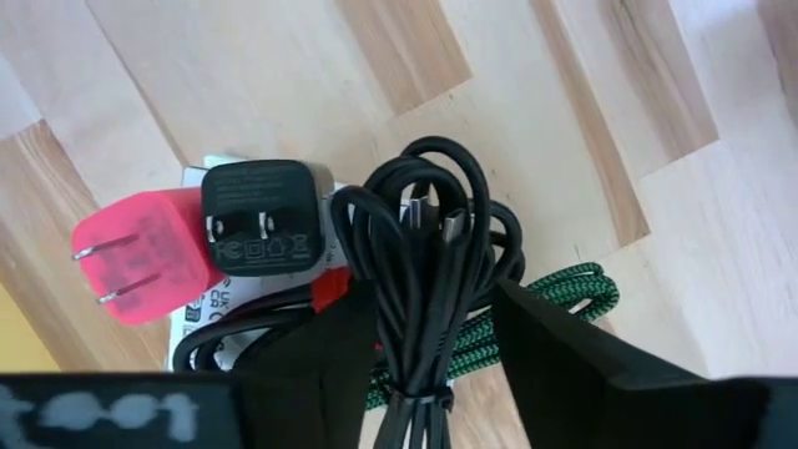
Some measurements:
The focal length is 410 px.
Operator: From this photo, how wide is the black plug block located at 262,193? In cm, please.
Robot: 3.1cm.
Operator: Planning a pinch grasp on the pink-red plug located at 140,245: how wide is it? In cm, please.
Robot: 3.5cm.
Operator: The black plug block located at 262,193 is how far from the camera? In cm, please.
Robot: 11.0cm.
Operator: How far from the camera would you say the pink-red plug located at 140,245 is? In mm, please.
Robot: 110mm.
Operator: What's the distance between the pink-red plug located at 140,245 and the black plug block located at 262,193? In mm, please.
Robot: 37mm.
